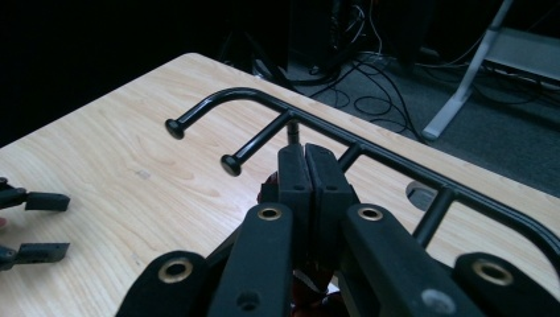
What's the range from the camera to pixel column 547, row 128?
The camera is 130.2 cm from pixel column 547, row 128.
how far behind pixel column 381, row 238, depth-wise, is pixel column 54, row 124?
About 41.6 cm further away.
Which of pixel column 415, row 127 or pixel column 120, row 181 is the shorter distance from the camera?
Pixel column 120, row 181 is the nearer one.
